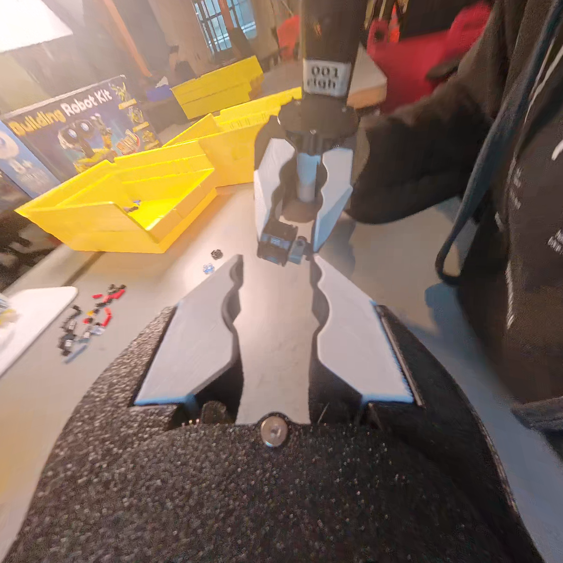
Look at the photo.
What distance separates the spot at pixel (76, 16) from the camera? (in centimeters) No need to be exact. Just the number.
48
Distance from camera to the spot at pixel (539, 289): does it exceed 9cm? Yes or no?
yes
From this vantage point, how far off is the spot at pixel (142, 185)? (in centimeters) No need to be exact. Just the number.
55
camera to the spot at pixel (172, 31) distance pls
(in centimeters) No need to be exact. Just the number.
276
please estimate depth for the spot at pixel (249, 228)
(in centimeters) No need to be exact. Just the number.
38
